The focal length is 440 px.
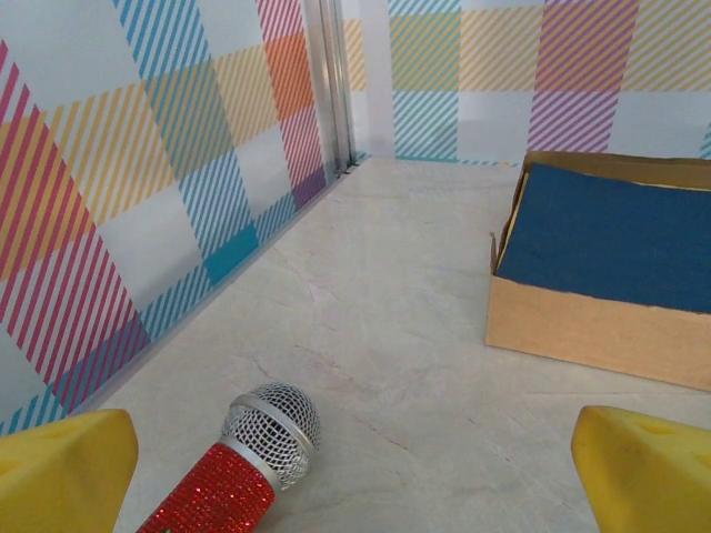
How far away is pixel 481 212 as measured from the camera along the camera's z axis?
0.44 meters

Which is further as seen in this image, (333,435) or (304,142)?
(304,142)

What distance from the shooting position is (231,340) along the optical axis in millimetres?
321

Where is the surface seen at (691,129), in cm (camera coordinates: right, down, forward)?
(36.4, -14.7, 45.9)

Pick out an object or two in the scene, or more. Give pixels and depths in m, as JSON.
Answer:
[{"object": "red microphone", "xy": [240, 466], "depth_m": 0.190}]

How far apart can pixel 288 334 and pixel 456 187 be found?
277mm

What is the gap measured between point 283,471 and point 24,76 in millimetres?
288

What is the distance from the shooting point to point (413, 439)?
0.783 ft

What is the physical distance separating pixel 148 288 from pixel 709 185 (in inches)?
19.14

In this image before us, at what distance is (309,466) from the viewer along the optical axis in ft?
0.76

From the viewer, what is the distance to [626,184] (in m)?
0.37

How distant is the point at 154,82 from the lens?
360 mm

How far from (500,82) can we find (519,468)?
447 mm

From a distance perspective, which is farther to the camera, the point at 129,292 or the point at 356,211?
the point at 356,211

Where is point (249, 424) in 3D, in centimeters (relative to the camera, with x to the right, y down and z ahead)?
(-4.6, 7.2, 20.0)

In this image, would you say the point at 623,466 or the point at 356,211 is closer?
the point at 623,466

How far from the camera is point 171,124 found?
1.258ft

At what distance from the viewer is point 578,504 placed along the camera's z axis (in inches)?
7.91
